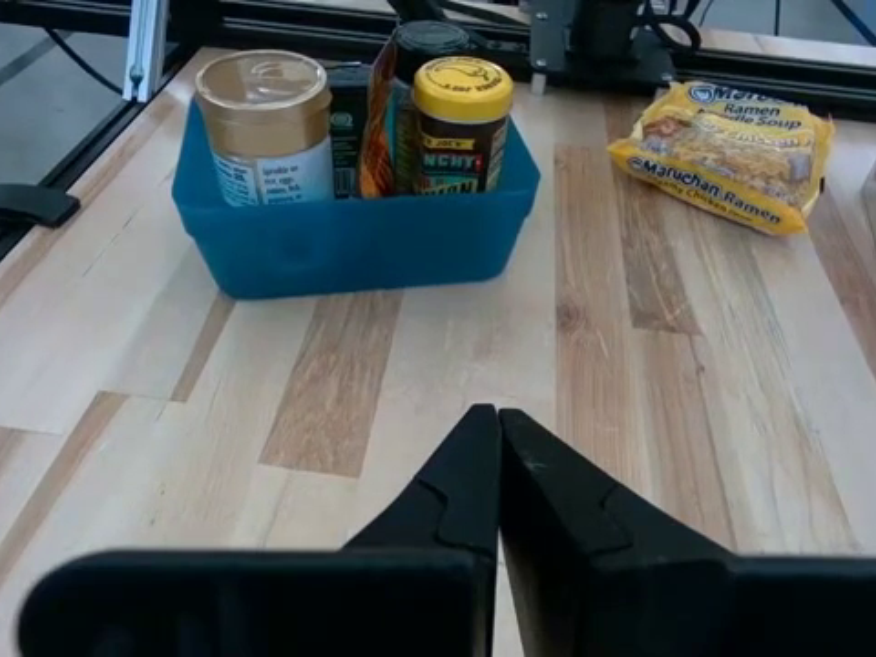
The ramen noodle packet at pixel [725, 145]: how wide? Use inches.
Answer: 5.0 in
